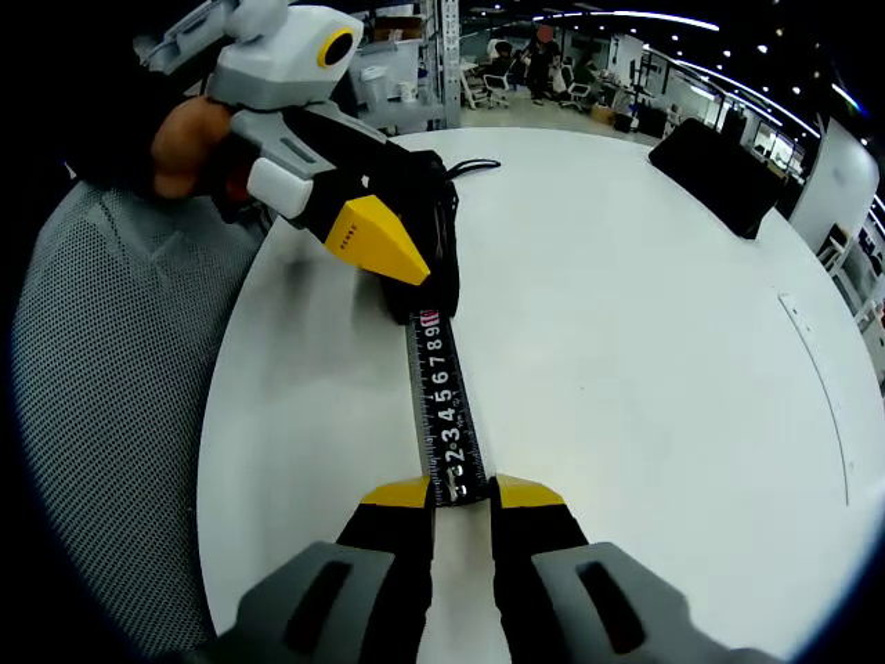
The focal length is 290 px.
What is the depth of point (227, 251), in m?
0.21
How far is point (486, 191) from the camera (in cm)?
27.0
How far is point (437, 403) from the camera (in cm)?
13.4
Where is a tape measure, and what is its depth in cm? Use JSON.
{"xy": [447, 435], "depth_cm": 12.5}
